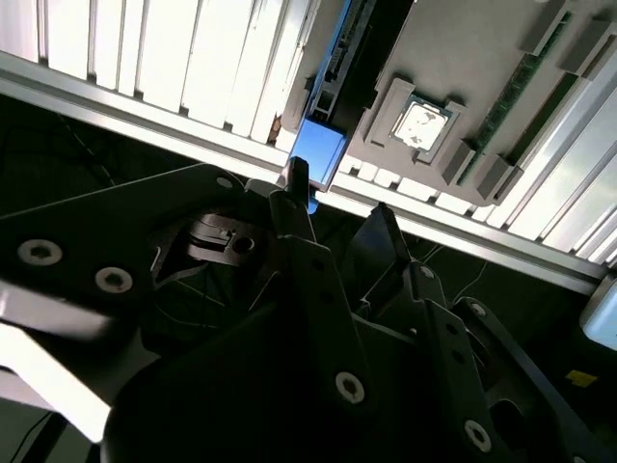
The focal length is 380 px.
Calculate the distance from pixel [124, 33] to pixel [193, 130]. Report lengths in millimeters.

Estimated: 89 mm.

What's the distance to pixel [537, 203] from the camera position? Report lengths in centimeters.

Somewhere near 35.4 cm.

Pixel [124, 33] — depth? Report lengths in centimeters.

Pixel [124, 33] sits about 29.9 cm away.

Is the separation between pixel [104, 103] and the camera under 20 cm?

nope

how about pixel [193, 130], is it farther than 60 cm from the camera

nope

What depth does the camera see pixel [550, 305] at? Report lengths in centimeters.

The depth is 151.4 cm.

